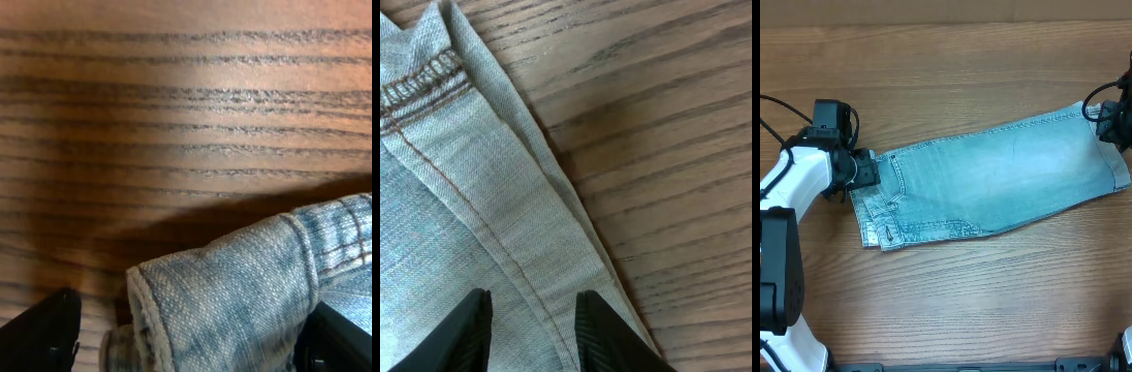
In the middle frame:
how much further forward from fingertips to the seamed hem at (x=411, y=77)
54 mm
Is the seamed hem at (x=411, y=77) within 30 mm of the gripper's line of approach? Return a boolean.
false
